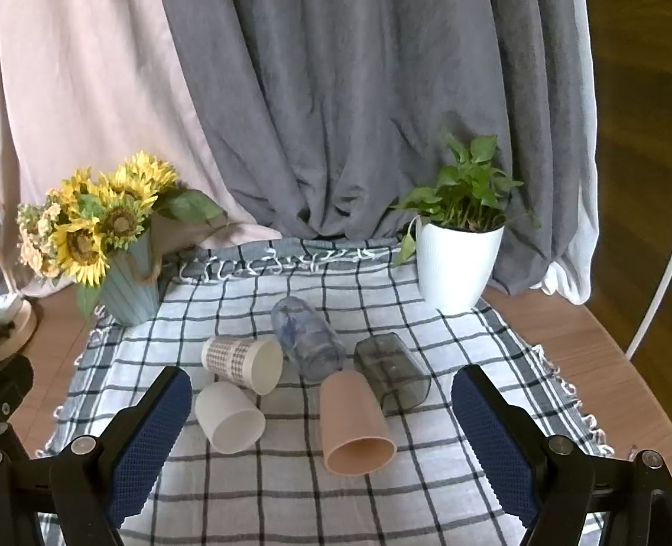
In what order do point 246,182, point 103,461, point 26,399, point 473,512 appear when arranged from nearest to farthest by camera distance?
point 103,461 → point 473,512 → point 26,399 → point 246,182

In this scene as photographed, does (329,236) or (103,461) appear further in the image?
(329,236)

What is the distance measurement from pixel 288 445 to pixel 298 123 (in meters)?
0.48

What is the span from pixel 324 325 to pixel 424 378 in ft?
0.49

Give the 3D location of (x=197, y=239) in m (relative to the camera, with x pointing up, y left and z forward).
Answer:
(0.068, 0.278, 0.694)

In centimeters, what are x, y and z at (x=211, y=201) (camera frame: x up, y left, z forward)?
(12.3, 21.3, 59.3)

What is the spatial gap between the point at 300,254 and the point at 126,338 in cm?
36.8

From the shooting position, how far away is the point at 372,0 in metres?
0.42

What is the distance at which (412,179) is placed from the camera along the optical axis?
69.1cm

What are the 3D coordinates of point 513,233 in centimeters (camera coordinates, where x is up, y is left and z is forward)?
(7.0, -32.1, 59.8)

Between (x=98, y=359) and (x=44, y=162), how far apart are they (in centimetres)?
38.2

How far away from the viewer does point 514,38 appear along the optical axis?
0.41 m

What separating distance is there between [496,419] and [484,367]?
1.439 feet

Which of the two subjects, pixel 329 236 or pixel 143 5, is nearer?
pixel 143 5

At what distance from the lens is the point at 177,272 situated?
0.67 m

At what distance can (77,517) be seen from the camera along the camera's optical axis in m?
0.04

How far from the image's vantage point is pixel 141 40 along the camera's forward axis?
0.46 m

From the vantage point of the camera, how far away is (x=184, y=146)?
1.911ft

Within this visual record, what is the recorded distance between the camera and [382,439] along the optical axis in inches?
14.05

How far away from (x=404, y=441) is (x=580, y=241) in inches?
18.62

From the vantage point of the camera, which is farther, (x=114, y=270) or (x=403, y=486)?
(x=114, y=270)

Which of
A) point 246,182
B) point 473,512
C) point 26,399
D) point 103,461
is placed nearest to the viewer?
point 103,461

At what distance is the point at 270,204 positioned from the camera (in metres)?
0.71
